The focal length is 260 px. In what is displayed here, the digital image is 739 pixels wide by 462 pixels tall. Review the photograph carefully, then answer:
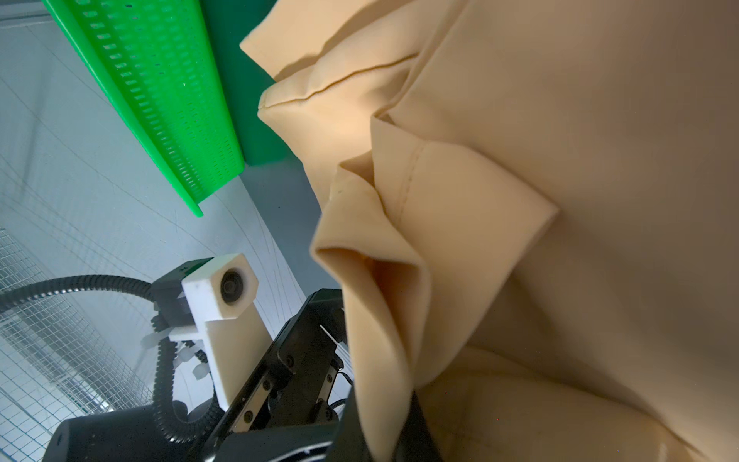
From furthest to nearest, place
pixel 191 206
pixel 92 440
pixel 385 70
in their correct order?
pixel 191 206 → pixel 92 440 → pixel 385 70

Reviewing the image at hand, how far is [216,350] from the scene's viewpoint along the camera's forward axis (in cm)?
15.7

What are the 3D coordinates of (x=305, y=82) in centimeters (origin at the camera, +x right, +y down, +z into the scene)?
(-3.1, -6.8, 12.5)

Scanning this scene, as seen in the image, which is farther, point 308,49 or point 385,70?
point 308,49

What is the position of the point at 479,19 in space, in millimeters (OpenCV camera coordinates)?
(26, -47, 59)

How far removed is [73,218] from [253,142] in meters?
0.39

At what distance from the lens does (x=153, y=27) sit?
0.21 meters

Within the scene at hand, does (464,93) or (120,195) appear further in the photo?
(120,195)

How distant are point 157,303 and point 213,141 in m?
0.23

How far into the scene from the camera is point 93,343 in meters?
0.49

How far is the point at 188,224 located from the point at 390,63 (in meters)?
0.59

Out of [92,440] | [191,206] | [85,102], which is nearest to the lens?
[92,440]

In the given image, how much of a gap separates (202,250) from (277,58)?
52.8 centimetres

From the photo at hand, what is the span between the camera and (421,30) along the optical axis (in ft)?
0.26

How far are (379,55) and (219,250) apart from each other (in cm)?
59.4

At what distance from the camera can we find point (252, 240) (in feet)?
2.00

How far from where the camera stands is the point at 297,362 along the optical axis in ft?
0.62

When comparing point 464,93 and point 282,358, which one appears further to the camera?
point 282,358

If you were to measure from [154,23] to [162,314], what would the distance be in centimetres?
21.0

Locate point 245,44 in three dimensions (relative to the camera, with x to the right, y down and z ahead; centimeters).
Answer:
(-7.1, -10.1, 15.0)

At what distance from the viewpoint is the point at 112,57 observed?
199 millimetres

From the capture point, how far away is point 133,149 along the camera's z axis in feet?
1.61

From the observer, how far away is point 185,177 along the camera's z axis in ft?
1.06
